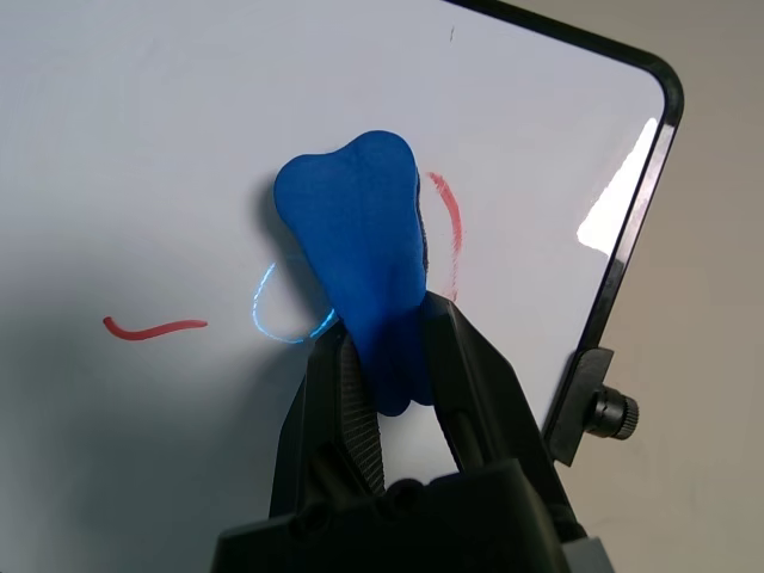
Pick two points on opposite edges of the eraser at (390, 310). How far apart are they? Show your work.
True size ~ 7.6 cm
Edge pixels: (334, 151), (423, 403)
Size in pixels = sqrt((423 - 334)**2 + (403 - 151)**2) = 267 px
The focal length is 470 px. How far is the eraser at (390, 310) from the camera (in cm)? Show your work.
Depth = focal length * true size / size in pixels = 470 * 7.6 / 267 = 13.4 cm
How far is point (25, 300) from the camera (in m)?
0.157
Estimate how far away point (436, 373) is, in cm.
9.8
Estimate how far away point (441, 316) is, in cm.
11.2
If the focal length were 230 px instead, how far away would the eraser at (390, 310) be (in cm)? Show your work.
Depth = focal length * true size / size in pixels = 230 * 7.6 / 267 = 6.5 cm
